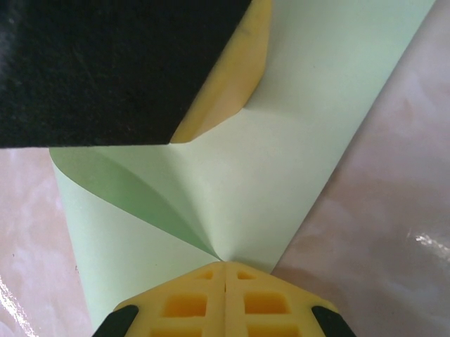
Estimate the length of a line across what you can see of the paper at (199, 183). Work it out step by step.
Real size ~ 14.3 cm
Opposite edges: (78, 265), (407, 46)
Apparent size = sqrt((407 - 78)**2 + (265 - 46)**2) = 395 px
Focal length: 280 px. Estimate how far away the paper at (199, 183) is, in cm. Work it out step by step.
Depth = focal length * real size / apparent size = 280 * 14.3 / 395 = 10.1 cm
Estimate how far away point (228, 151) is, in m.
0.093
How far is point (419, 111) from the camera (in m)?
0.074
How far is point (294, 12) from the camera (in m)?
0.084
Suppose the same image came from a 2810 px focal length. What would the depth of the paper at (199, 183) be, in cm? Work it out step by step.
Depth = focal length * real size / apparent size = 2810 * 14.3 / 395 = 101.7 cm
